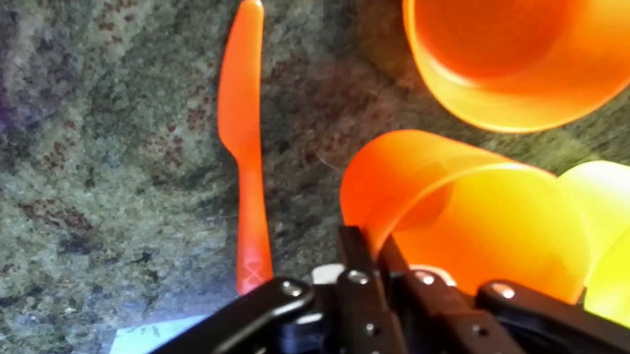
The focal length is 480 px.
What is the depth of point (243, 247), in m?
0.284
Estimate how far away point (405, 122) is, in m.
0.265
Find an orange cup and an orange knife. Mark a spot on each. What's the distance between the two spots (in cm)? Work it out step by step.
Orange cup: pixel (477, 214), depth ≈ 21.4 cm
Orange knife: pixel (240, 75), depth ≈ 24.4 cm
Offset in the image plane ≈ 12.9 cm
Depth offset = 24.4 - 21.4 = 3.0 cm
Total distance = √(offset in the image plane² + depth offset²) = √(12.9² + 3.0²) = 13.2 cm
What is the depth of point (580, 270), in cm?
15.8
